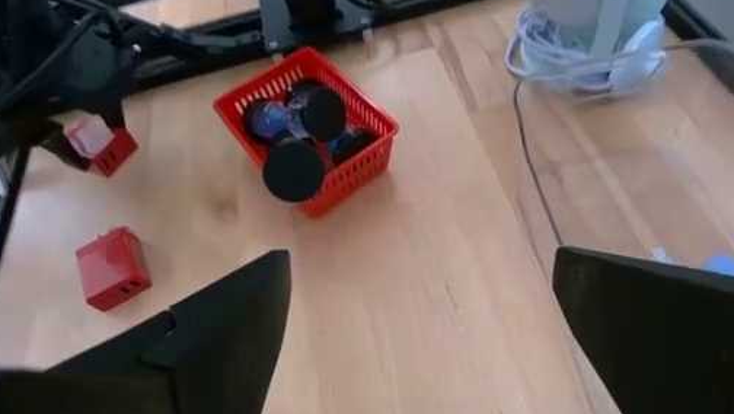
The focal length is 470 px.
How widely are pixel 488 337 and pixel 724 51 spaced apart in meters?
0.366

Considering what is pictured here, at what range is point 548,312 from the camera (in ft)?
1.146

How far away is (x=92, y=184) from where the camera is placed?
1.618ft

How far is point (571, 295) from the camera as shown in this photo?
9.9 cm

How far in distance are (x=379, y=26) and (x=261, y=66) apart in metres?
0.146

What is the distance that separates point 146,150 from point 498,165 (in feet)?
1.190

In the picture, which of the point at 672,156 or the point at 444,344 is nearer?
the point at 444,344

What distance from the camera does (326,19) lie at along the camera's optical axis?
539 millimetres

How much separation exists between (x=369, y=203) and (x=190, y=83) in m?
0.282

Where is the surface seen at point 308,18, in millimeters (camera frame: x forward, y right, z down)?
(534, -67, -215)

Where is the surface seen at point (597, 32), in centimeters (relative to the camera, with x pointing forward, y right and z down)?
(39.5, 19.9, -15.0)

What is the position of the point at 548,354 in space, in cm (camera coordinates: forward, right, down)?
(33.3, 12.9, 10.5)

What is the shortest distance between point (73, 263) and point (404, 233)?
0.305m

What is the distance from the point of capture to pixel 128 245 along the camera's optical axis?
41.7 cm

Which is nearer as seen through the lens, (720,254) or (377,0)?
(720,254)

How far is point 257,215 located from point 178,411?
385 mm

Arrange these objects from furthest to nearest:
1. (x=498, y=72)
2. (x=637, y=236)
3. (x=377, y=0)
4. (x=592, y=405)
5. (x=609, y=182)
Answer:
1. (x=377, y=0)
2. (x=498, y=72)
3. (x=609, y=182)
4. (x=637, y=236)
5. (x=592, y=405)

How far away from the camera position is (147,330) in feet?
0.229

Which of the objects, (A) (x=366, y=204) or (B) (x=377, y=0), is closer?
(A) (x=366, y=204)

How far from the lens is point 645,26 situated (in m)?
0.396

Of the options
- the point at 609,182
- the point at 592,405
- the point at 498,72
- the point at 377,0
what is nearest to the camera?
the point at 592,405

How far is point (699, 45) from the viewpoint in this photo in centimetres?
45.4

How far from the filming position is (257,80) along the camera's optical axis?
18.13 inches
